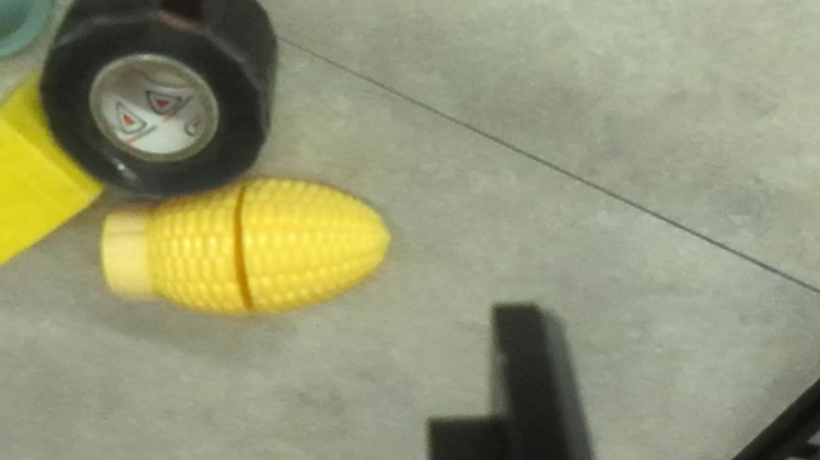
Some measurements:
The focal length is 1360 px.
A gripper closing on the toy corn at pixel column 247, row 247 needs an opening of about 4 centimeters.
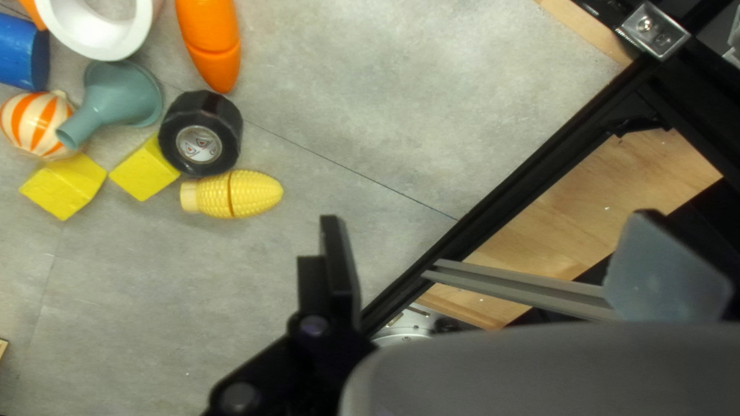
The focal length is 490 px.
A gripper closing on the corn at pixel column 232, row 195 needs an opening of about 4 centimeters.
